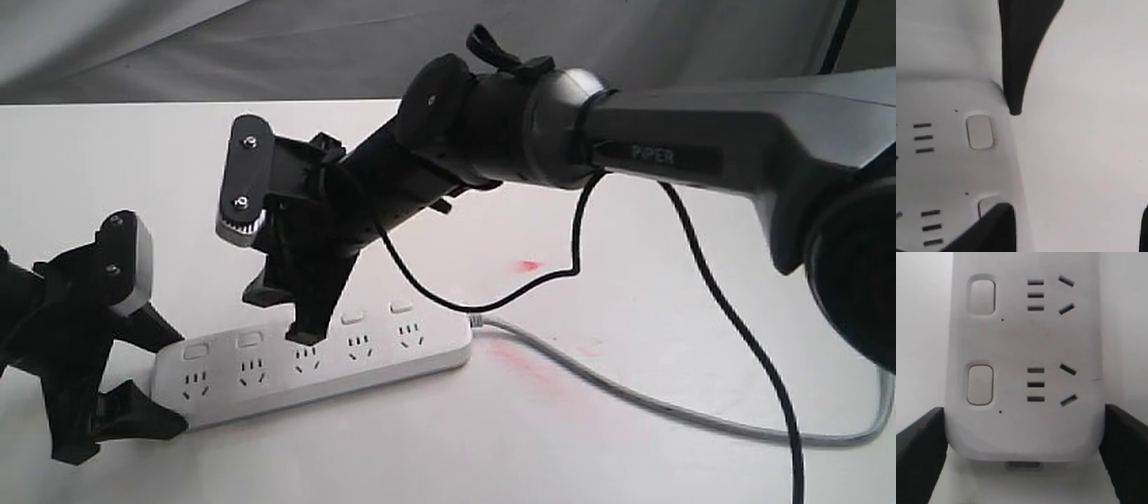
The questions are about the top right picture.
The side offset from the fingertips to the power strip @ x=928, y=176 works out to 64 millimeters left.
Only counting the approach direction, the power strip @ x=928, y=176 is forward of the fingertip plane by 49 millimeters.
